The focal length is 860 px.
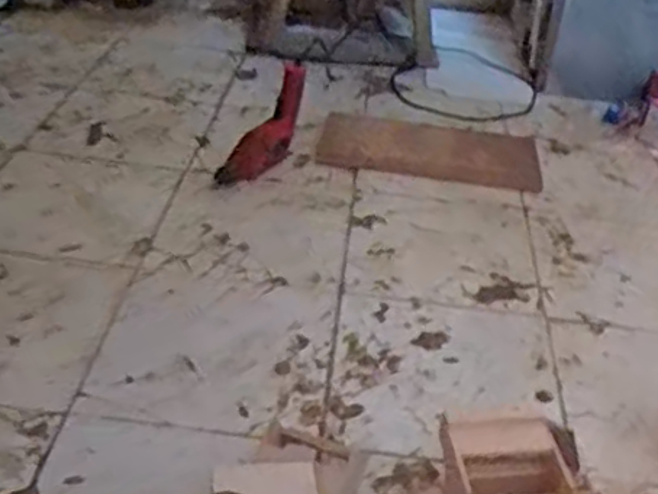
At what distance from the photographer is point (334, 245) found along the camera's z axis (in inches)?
52.23

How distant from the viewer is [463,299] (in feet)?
4.112

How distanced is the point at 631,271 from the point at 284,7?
111.5cm

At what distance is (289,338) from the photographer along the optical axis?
1157 mm

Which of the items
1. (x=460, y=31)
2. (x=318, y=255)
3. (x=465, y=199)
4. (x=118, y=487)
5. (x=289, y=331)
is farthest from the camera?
(x=460, y=31)

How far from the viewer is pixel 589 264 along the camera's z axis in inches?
52.50

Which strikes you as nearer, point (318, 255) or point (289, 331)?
point (289, 331)

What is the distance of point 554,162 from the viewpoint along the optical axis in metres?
1.629

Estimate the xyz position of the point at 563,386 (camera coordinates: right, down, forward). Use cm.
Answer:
(30.4, 18.0, 111.9)

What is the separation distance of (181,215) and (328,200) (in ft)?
0.798

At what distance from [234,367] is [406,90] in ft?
3.235

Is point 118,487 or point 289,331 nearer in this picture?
point 118,487

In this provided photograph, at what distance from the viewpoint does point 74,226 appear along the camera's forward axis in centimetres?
129.7

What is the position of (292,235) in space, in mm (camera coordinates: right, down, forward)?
(-58, -18, 1339)

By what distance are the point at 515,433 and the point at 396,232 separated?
59.2cm

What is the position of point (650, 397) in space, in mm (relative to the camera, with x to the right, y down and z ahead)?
(411, 193, 1102)

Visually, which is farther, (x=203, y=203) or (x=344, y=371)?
(x=203, y=203)

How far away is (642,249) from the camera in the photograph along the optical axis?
4.545ft

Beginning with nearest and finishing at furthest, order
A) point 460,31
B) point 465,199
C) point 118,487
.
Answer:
point 118,487
point 465,199
point 460,31

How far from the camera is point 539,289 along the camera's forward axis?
1272mm

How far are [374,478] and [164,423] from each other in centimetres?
25.3

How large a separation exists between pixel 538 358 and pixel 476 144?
1.870ft

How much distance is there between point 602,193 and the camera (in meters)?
1.537
